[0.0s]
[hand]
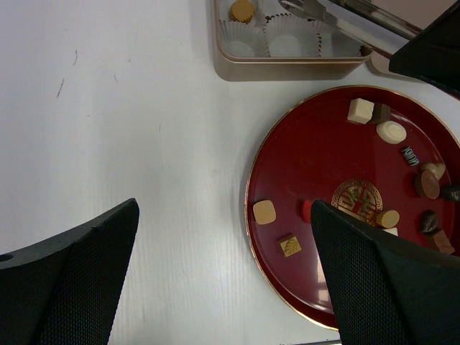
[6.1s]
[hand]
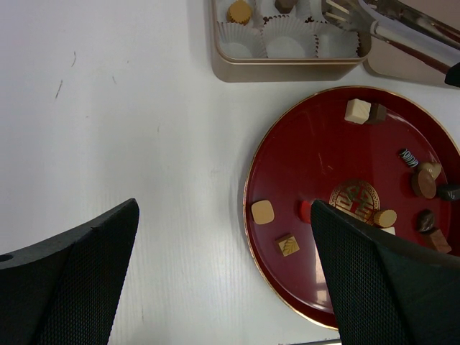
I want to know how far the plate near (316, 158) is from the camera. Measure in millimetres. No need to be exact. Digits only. 362
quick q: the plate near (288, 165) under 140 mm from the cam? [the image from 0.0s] No.
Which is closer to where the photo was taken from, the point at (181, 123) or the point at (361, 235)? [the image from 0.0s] point at (361, 235)
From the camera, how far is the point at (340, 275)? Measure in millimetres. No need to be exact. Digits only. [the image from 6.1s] 113
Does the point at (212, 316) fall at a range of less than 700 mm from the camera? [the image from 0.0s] Yes.
